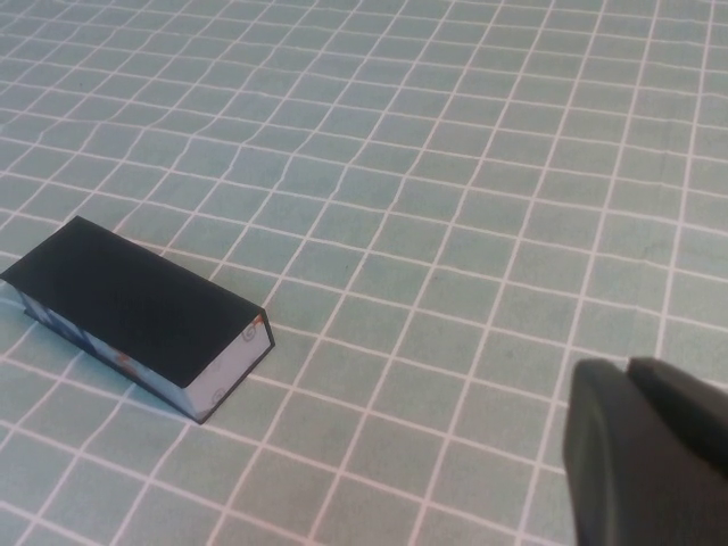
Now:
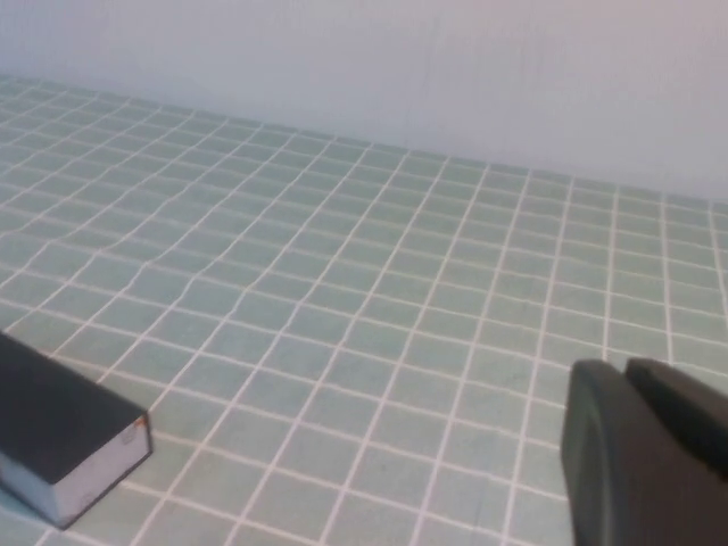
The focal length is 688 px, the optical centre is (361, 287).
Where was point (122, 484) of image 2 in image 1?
[250, 377]
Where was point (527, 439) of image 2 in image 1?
[669, 317]
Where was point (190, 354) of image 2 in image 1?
[298, 240]
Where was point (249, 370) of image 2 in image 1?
[360, 255]
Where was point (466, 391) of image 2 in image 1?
[598, 266]
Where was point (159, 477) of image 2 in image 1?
[284, 369]
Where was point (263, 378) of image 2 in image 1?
[374, 262]
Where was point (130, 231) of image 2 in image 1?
[222, 108]
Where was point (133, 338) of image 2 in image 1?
[241, 226]
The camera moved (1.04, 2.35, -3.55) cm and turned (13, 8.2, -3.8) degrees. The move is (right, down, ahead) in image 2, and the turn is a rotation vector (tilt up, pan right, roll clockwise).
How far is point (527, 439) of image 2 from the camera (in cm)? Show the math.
Same point in image 1: (669, 317)
Lens distortion: small
With the camera's turn undone = (669, 317) rotated by (-13, -8.2, 3.8) degrees = (559, 489)
Shift in y = 489 - 439 = 50 px
Pixels from centre = 489 - 287 = 202 px
Depth = (focal length * move down - pixels from centre * move ahead) / shift = (688 * 2.35 - 202 * (-3.55)) / 50 = (1616.8 - (-717.1)) / 50 = 2333.9 / 50 = 46.7 cm
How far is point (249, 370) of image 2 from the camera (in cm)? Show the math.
Same point in image 1: (360, 255)
Lens distortion: small
With the camera's turn undone = (360, 255) rotated by (-13, -8.2, 3.8) degrees = (257, 410)
Shift in y = 410 - 370 = 40 px
Pixels from centre = 410 - 287 = 123 px
Depth = (focal length * move down - pixels from centre * move ahead) / shift = (688 * 2.35 - 123 * (-3.55)) / 40 = (1616.8 - (-436.65)) / 40 = 2053.45 / 40 = 51.3 cm
